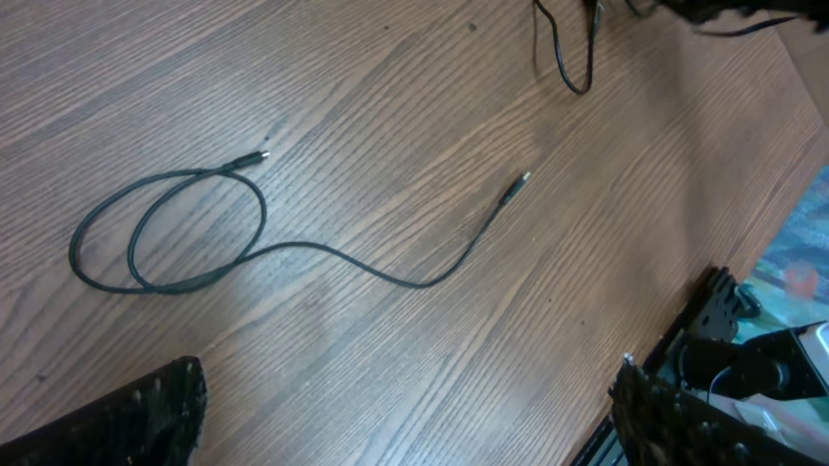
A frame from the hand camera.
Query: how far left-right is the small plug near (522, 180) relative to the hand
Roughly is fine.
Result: 0.12 m to the right.
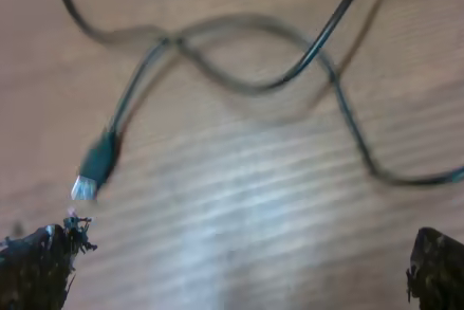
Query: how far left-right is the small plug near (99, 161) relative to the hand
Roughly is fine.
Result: 0.11 m to the left.
